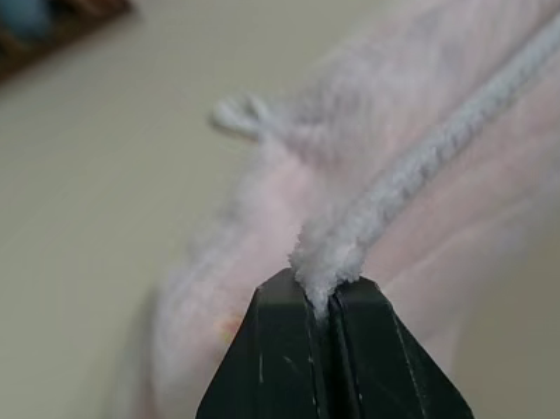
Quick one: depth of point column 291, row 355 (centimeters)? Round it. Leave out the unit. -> 7
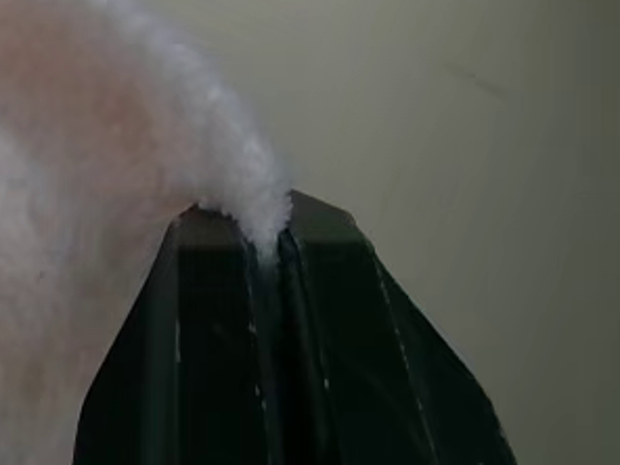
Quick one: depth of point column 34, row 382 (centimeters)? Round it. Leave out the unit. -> 9
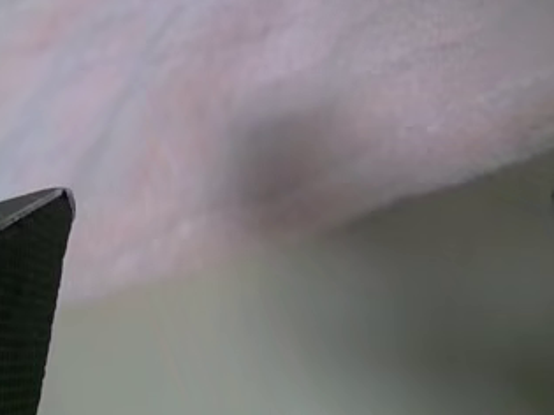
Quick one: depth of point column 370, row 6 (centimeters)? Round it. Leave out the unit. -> 14
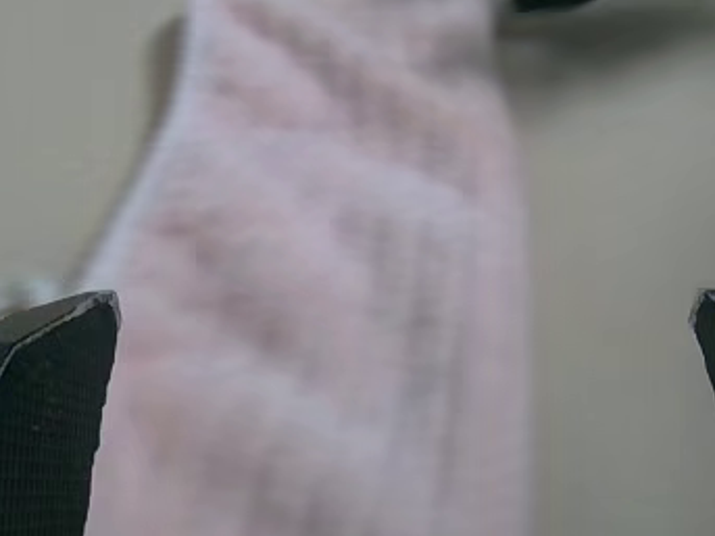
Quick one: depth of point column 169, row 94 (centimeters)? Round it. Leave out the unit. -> 29
